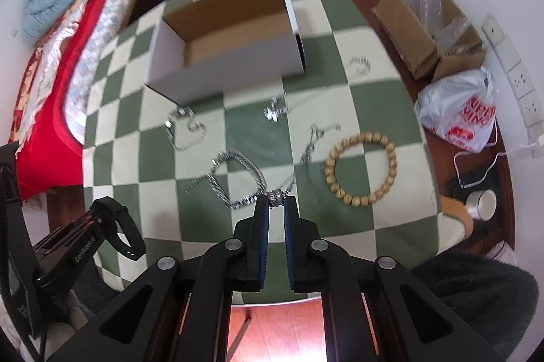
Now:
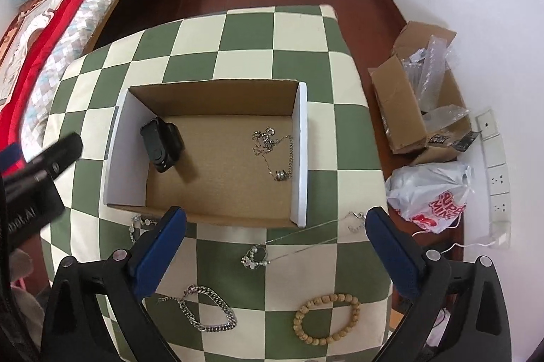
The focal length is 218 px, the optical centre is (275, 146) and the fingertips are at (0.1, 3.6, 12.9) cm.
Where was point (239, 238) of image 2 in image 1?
[260, 97]
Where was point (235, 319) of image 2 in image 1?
[264, 182]
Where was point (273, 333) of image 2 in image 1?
[306, 195]
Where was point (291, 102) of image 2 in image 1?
out of view
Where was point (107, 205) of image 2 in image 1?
[150, 85]
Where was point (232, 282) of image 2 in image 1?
[258, 140]
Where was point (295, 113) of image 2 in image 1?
out of view
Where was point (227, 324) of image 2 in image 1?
[256, 192]
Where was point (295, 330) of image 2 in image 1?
[329, 183]
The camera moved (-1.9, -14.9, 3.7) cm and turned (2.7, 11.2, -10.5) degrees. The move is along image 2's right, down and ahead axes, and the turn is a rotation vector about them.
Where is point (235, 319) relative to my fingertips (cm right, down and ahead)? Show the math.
Match in image 1: (264, 182)
Lens distortion: too large to triangulate
Depth by eye ~ 18.2 cm
Right of the camera ~ -4.4 cm
Down from the camera ~ 19.2 cm
Offset = (right, down, depth) - fingertips = (-4.4, 19.2, 18.2) - (0.1, 3.6, 12.9) = (-4.5, 15.6, 5.3) cm
If I closed now, would that point be between the fingertips? no
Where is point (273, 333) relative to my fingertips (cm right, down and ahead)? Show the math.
Match in image 1: (306, 195)
Lens distortion: too large to triangulate
Depth by eye ~ 17.7 cm
Right of the camera ~ -0.2 cm
Down from the camera ~ 20.9 cm
Offset = (right, down, depth) - fingertips = (-0.2, 20.9, 17.7) - (0.1, 3.6, 12.9) = (-0.3, 17.3, 4.8) cm
If I closed now, would that point be between the fingertips? no
